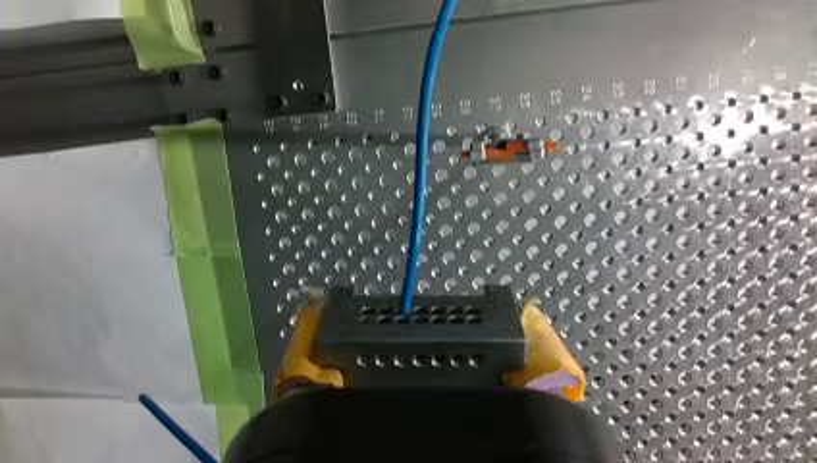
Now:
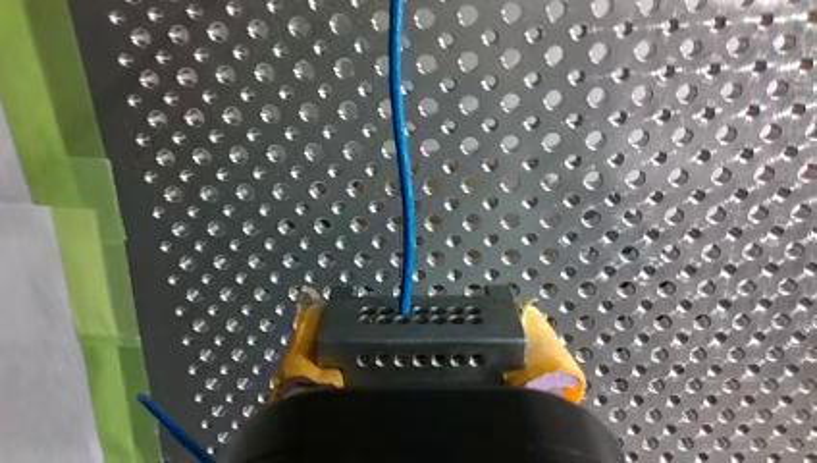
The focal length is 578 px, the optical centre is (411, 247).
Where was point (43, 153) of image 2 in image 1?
[216, 368]
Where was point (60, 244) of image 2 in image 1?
[220, 430]
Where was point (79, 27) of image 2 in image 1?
[252, 290]
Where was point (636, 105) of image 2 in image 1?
[622, 335]
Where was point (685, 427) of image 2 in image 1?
out of view
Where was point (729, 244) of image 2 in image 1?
[697, 424]
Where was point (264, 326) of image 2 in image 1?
out of view
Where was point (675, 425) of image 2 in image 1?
out of view
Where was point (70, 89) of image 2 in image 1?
[241, 327]
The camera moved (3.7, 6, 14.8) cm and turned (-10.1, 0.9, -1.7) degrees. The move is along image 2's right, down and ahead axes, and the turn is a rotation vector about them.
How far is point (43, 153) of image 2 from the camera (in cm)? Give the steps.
Match in image 1: (216, 368)
Lens distortion: small
Without the rotation = (216, 368) rotated by (10.1, -0.9, 1.7) degrees = (208, 259)
Disparity in x = 208 - 43 = 165 px
Pixels from centre = 208 - 411 = -203 px
Depth = (focal length · move right - pixels from centre · move ahead) / disparity = (578 · 3.7 - (-203) · 14.8) / 165 = (2138.6 - (-3004.4)) / 165 = 5143 / 165 = 31.2 cm
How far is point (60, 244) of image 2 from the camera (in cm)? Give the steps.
Match in image 1: (220, 430)
Lens distortion: small
Without the rotation = (220, 430) rotated by (10.1, -0.9, 1.7) degrees = (214, 318)
Disparity in x = 214 - 60 = 154 px
Pixels from centre = 214 - 411 = -197 px
Depth = (focal length · move right - pixels from centre · move ahead) / disparity = (578 · 3.7 - (-197) · 14.8) / 154 = (2138.6 - (-2915.6)) / 154 = 5054.2 / 154 = 32.8 cm
